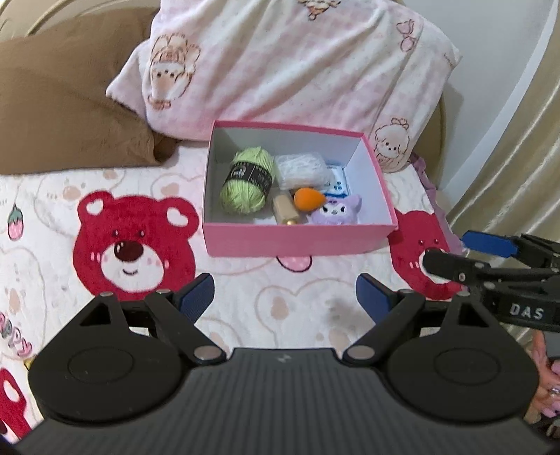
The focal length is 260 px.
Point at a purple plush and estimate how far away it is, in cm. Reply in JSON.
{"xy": [339, 210], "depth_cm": 44.3}
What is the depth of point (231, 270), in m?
0.395
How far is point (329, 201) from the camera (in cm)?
45.6
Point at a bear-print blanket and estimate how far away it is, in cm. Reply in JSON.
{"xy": [80, 234], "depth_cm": 35.2}
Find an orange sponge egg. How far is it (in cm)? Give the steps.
Position in the image: (308, 200)
Edge pixels: (294, 200), (326, 200)
Apparent size = 326 - 294 = 32 px
Real size: about 5.4 cm
Depth = focal length * real size / apparent size = 260 * 5.4 / 32 = 43.9 cm
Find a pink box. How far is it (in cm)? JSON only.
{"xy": [230, 236], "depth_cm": 34.3}
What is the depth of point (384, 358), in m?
0.061
